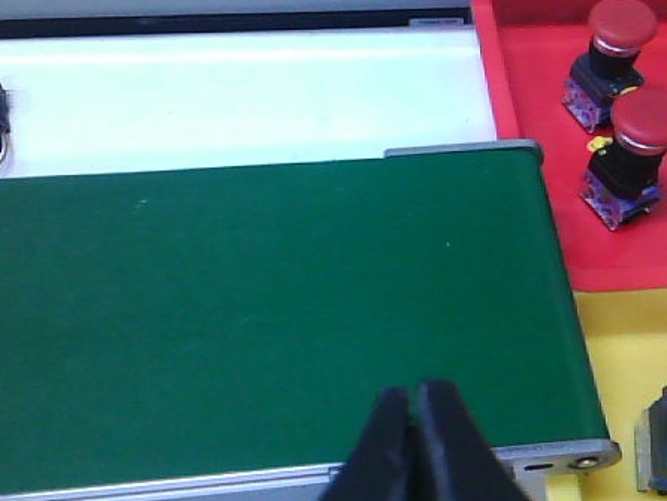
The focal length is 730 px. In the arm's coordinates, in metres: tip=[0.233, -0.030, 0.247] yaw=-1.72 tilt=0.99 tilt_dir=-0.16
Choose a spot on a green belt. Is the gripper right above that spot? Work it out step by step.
Green belt: at (238, 320)
Where the gripper would land: below the image
Gap right in the image ≈ -0.077 m
Gap up in the image ≈ 0.114 m
Image right, in the arm's axes = (cos(yaw), sin(yaw)) = (cos(-1.72), sin(-1.72)) = (-0.149, -0.989)
Image up, in the arm's axes = (-sin(yaw), cos(yaw)) = (0.989, -0.149)
Move = gap right × image right + gap up × image up = -0.077 × (-0.149, -0.989) + 0.114 × (0.989, -0.149) = (0.124, 0.059) m
Goal = tip + move = (0.233, -0.030) + (0.124, 0.059) = (0.357, 0.029) m
Distance to move = √(0.124² + 0.059²) = 0.137 m
Lined up (within 0.02 m)? 0.137 ≥ 0.02, so no
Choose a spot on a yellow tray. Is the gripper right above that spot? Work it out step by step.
Yellow tray: at (640, 350)
Where the gripper would land: below the image
Gap right in the image ≈ 0.112 m
Gap up in the image ≈ 0.135 m
Image right, in the arm's axes = (cos(yaw), sin(yaw)) = (cos(-1.72), sin(-1.72)) = (-0.149, -0.989)
Image up, in the arm's axes = (-sin(yaw), cos(yaw)) = (0.989, -0.149)
Move = gap right × image right + gap up × image up = 0.112 × (-0.149, -0.989) + 0.135 × (0.989, -0.149) = (0.117, -0.131) m
Goal = tip + move = (0.233, -0.030) + (0.117, -0.131) = (0.350, -0.161) m
Distance to move = √(0.117² + (-0.131)²) = 0.176 m
Lined up (within 0.02 m)? 0.176 ≥ 0.02, so no
